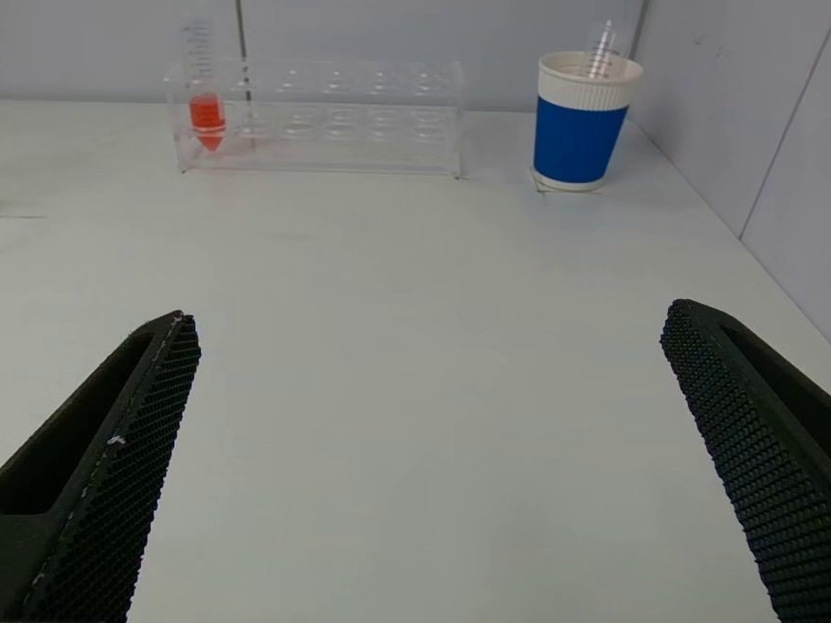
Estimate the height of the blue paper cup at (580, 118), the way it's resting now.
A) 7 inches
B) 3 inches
B)
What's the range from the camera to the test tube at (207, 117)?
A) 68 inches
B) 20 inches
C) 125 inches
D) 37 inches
B)
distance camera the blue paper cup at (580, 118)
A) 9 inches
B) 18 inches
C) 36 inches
B)
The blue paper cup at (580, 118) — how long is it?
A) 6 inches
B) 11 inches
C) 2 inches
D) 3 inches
D)
